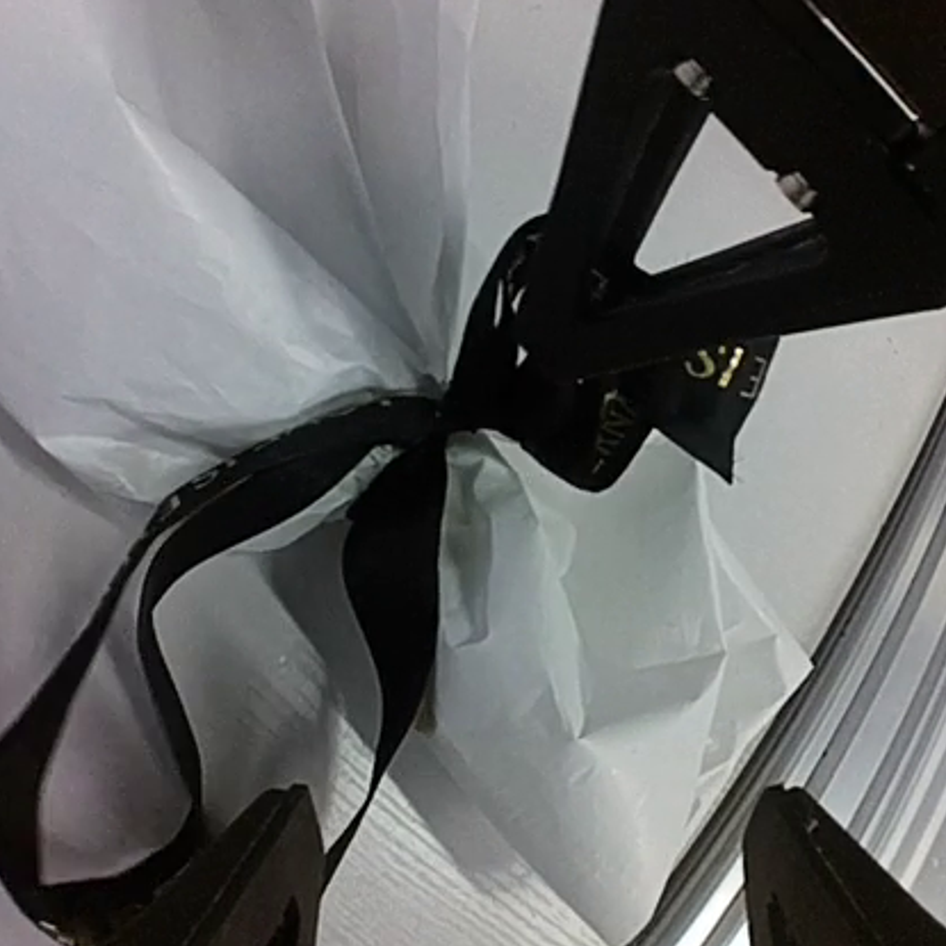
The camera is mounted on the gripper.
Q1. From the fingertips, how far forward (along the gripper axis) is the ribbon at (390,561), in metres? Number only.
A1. 0.084

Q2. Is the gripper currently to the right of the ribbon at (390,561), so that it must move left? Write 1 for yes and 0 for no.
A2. 1

